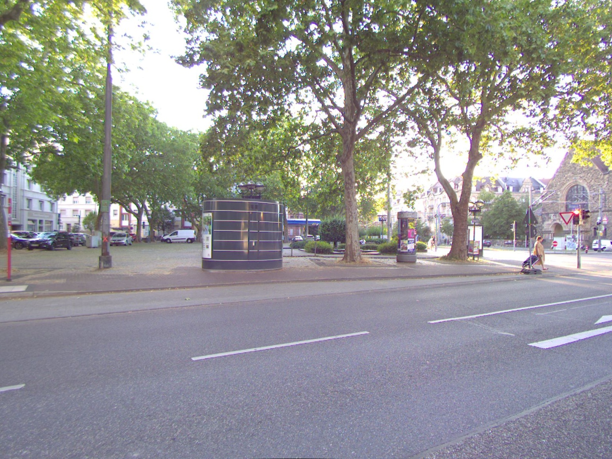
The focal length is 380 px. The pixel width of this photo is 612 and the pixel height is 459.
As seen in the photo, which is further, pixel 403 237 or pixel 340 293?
pixel 403 237

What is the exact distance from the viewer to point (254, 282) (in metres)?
12.5

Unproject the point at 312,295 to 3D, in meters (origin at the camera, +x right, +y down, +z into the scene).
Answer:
(0.17, 1.68, 9.90)

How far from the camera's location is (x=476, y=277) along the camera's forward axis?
14.8m

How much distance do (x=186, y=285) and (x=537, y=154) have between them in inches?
970

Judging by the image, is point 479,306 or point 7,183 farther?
point 7,183

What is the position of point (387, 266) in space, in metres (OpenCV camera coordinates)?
(3.67, 1.60, 17.15)

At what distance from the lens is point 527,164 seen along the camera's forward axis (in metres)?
25.7

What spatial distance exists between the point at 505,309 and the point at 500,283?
5.26 m

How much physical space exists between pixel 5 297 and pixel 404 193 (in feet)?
91.9

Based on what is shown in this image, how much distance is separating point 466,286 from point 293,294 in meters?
5.65

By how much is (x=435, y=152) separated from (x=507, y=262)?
8.52 m

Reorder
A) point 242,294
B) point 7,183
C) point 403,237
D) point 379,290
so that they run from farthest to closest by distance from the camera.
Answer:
point 7,183, point 403,237, point 379,290, point 242,294

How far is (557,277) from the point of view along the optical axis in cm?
1447

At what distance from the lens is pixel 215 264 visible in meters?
14.4

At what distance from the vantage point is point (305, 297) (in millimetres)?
9854

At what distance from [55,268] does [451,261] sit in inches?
746

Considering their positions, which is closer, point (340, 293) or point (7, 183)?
point (340, 293)

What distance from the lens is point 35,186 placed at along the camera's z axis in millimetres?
61971

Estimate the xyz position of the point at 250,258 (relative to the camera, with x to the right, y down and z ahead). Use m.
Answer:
(-2.17, 1.09, 14.65)

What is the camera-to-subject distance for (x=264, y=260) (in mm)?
14984

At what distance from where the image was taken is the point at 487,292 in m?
10.6

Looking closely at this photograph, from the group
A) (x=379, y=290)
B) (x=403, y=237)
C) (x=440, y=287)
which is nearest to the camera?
(x=379, y=290)
